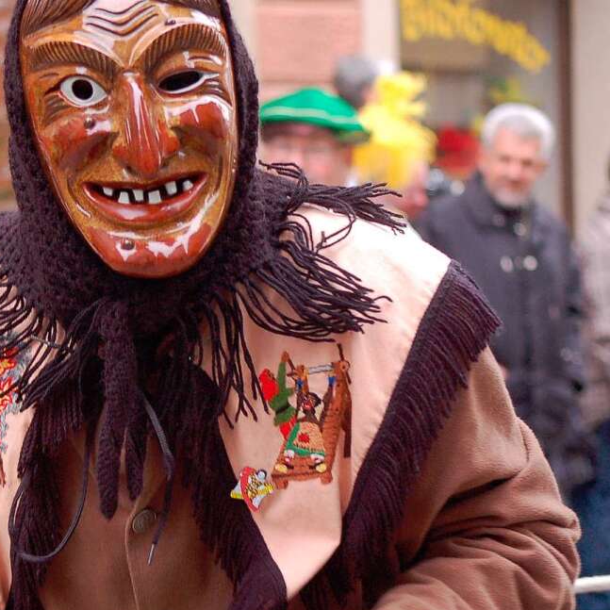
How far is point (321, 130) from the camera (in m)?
4.520
